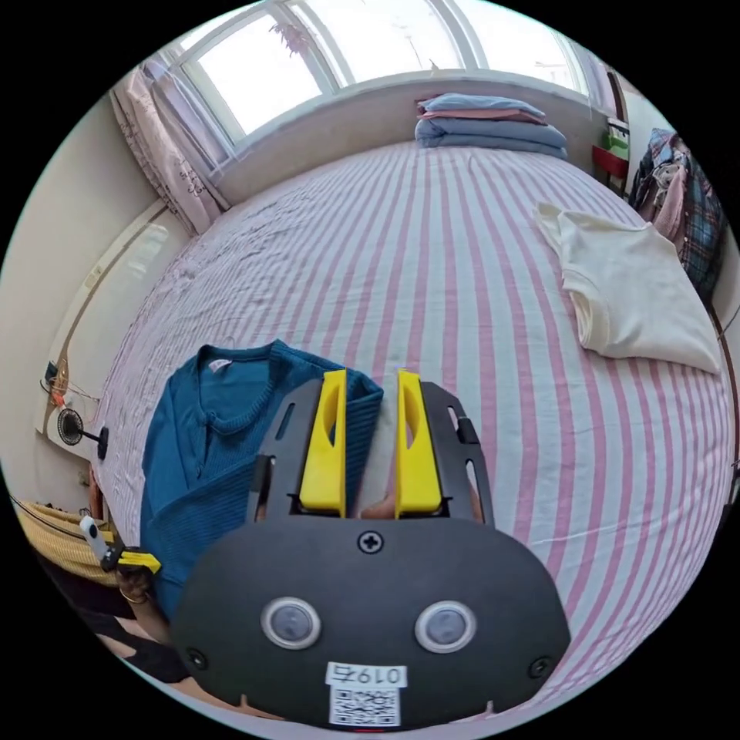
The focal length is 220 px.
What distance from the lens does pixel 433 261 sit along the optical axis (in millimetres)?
368

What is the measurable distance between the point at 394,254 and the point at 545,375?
0.357 meters

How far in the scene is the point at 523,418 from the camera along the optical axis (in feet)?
0.718

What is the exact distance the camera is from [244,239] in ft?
2.752

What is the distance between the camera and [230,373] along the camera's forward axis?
410 millimetres

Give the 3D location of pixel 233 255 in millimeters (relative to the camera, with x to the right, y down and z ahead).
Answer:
(-644, -553, 783)

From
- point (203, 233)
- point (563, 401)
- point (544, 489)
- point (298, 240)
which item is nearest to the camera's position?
point (544, 489)

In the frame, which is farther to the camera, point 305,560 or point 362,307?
point 362,307

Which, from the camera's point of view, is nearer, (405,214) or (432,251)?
(432,251)

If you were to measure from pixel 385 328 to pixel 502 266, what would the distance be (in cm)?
24.1

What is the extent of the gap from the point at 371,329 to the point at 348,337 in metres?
0.040

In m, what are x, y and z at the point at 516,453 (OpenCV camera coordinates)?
(0.160, 0.087, 0.206)

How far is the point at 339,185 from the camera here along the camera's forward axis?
75.0 centimetres

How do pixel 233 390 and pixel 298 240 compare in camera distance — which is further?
pixel 298 240

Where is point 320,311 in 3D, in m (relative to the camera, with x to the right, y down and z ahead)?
(-0.105, -0.126, 0.405)

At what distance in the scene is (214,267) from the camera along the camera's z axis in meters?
0.833

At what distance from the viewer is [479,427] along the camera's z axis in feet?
0.765

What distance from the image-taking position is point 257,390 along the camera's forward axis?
1.201 feet

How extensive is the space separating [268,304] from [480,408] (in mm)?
498

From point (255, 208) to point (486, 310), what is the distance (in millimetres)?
1723

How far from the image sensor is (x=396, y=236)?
17.27 inches

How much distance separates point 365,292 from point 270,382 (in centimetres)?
23.6

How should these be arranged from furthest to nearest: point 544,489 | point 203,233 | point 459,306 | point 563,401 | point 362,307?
point 203,233 > point 362,307 > point 459,306 > point 563,401 > point 544,489
